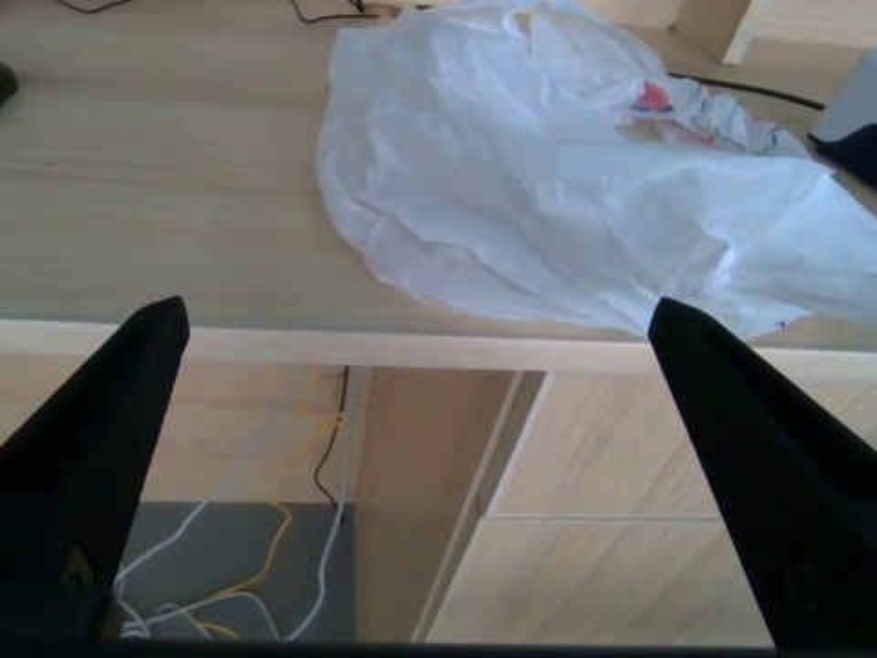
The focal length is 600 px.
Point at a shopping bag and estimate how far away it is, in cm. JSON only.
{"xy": [563, 165], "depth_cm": 21.4}
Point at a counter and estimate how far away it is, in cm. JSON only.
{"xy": [125, 201], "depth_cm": 32.7}
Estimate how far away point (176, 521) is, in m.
1.189
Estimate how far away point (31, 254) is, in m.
0.289
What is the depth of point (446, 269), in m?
0.288
